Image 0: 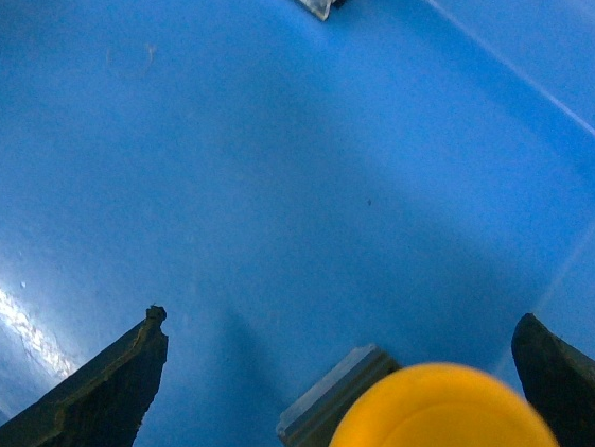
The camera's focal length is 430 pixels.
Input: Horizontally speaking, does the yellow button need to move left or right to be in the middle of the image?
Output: left
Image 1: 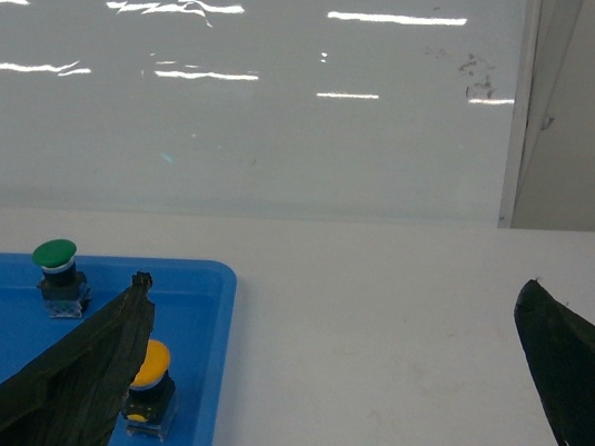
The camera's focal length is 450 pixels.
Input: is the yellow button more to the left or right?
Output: left
